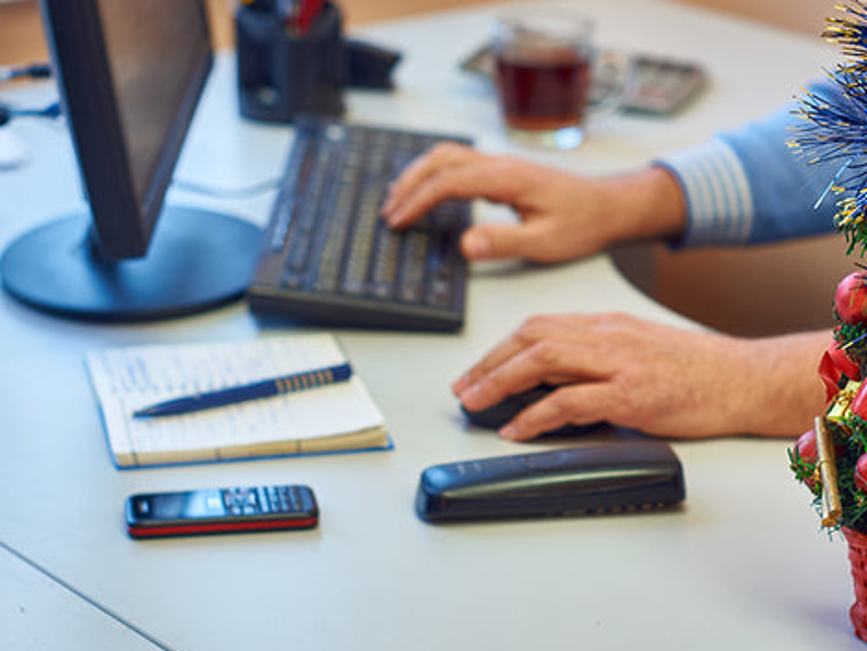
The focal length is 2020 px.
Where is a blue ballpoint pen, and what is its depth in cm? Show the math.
Position in the image: (248, 393)
Opposite edges: (134, 415), (350, 370)
Size in the image = √((350 - 134)² + (415 - 370)²) = 221 px
True size ≈ 13.7 cm
Depth = focal length · true size / size in the image = 2020 · 13.7 / 221 = 125.2 cm
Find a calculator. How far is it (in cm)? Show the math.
Position in the image: (642, 80)
Opposite edges: (463, 61), (703, 87)
Size in the image = √((703 - 463)² + (87 - 61)²) = 241 px
True size ≈ 22.3 cm
Depth = focal length · true size / size in the image = 2020 · 22.3 / 241 = 186.9 cm
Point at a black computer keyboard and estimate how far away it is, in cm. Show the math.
Position in the image: (355, 239)
Opposite edges: (294, 141), (424, 330)
Size in the image = √((424 - 294)² + (330 - 141)²) = 229 px
True size ≈ 16.2 cm
Depth = focal length · true size / size in the image = 2020 · 16.2 / 229 = 142.9 cm
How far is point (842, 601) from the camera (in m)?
1.10
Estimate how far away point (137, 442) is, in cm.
120.1
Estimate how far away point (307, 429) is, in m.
1.22
